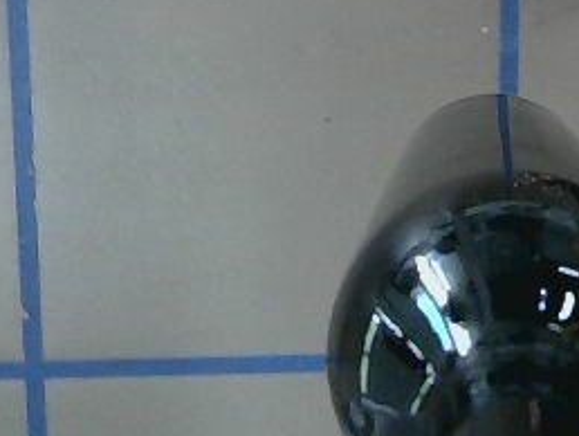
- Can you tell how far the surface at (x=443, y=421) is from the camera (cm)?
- It's 16.2cm away.
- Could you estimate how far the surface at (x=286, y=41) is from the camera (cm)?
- Estimated at 52.1cm.
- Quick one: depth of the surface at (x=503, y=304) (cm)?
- 17.9cm, roughly.
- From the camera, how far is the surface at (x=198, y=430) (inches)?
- Roughly 22.8in.
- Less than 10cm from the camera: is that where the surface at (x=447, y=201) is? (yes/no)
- no
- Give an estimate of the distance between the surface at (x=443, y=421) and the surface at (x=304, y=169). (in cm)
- Around 37.9cm, point to point.
